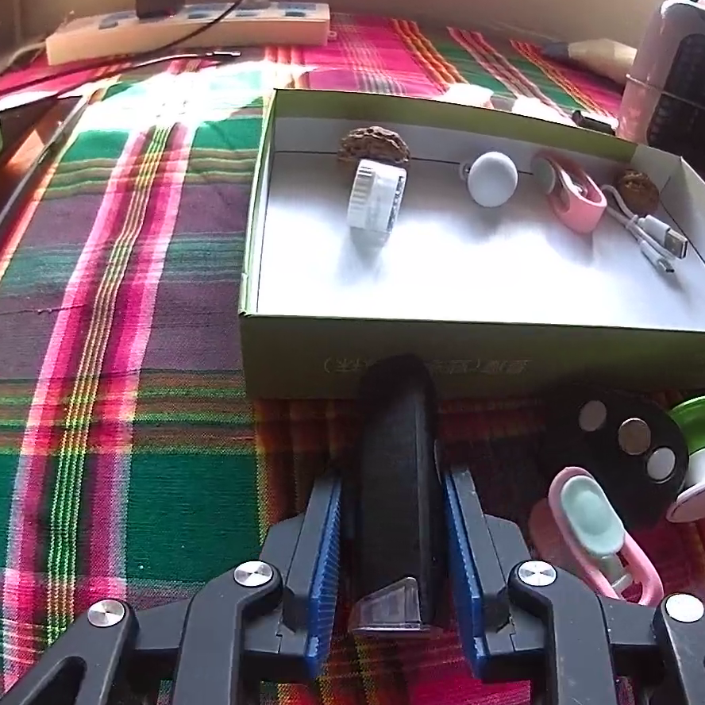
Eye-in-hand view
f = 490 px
### If the arm must approach the black clipper from the side without crossing over the pink clip in the image, should it come from the left or right?
left

### With x set to the black disc's center column, would img[:, :x] contain the black clipper's center?
yes

### If a pan meant to centre the pink clip went the right way but far too far, which edge of the view would the pink clip drift toward, left or right?
left

### Would cropping away the left half of this picture keep the black disc in view?
yes

